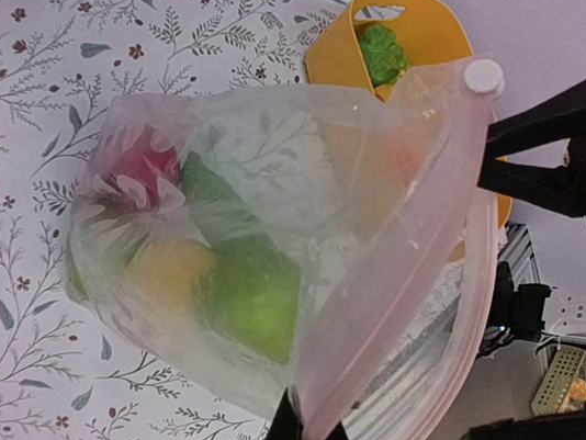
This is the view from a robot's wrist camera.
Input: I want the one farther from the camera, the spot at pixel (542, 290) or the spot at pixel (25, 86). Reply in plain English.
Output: It would be the spot at pixel (542, 290).
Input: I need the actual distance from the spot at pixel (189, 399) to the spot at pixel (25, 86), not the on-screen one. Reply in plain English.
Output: About 14 inches, straight-line.
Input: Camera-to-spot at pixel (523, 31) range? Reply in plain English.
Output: Looks like 19 inches.
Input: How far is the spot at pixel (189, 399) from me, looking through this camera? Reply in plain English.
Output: 14 inches, roughly.
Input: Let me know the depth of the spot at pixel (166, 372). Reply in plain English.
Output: It's roughly 13 inches from the lens.
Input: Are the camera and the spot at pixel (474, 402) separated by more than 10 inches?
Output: Yes.
